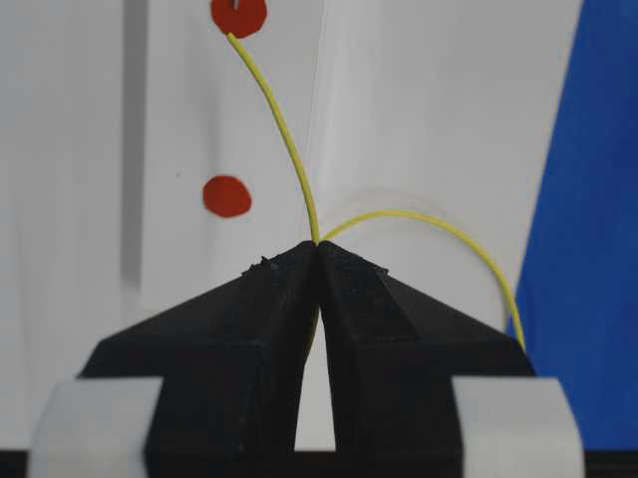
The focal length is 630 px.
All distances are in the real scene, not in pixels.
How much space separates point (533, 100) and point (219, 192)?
0.118 meters

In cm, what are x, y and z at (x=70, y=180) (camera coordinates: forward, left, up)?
(24.1, 9.0, 2.0)

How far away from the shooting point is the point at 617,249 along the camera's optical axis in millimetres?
250

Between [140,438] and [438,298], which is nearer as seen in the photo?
[140,438]

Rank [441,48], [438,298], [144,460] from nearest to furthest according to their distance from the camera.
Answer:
[144,460]
[441,48]
[438,298]

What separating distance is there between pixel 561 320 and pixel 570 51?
0.107 meters

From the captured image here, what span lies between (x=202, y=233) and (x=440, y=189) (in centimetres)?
9.1

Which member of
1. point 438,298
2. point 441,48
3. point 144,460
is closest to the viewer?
point 144,460

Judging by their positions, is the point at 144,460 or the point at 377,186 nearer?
the point at 144,460

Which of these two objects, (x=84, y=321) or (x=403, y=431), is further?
(x=84, y=321)

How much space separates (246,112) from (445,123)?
7.5cm

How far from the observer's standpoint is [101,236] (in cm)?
24.7

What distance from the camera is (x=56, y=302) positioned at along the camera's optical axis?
25.6cm

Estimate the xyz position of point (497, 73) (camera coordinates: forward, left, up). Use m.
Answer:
(0.228, -0.068, 0.058)

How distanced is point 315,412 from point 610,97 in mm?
171

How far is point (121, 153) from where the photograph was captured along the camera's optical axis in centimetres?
23.7

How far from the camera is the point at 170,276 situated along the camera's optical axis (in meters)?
0.230

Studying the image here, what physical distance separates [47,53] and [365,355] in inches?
7.79

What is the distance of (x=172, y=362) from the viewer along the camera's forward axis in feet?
0.234

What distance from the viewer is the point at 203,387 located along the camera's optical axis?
6.8 cm

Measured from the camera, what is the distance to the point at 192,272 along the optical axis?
0.750 ft

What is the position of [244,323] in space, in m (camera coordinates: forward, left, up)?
(0.085, 0.008, -0.012)

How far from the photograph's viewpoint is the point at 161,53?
0.203m
